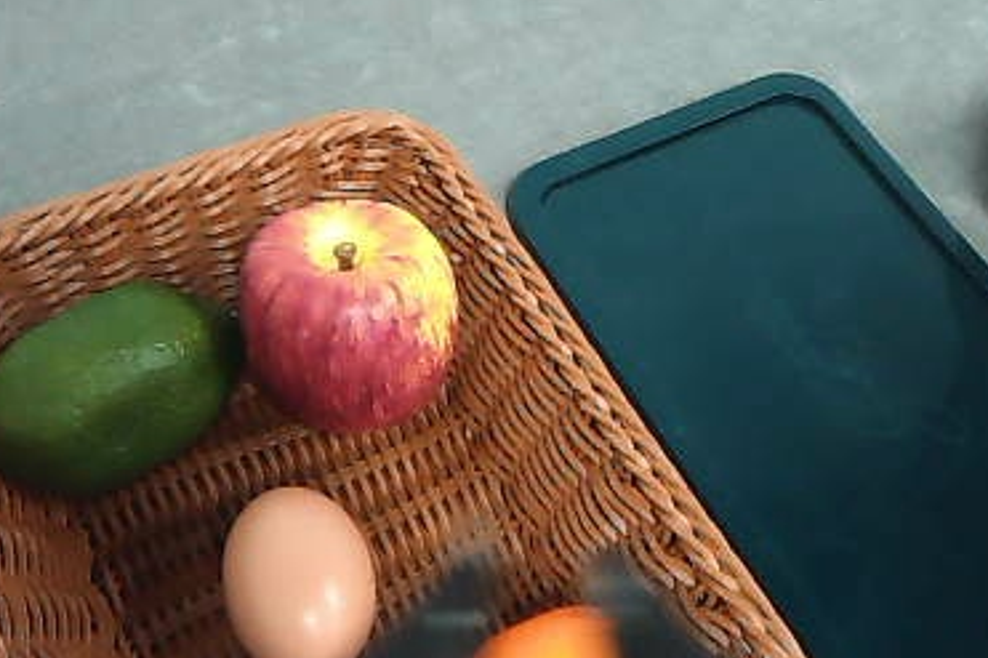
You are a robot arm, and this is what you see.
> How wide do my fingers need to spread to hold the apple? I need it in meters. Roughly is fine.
0.07 m.
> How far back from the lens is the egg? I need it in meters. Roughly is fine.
0.35 m.
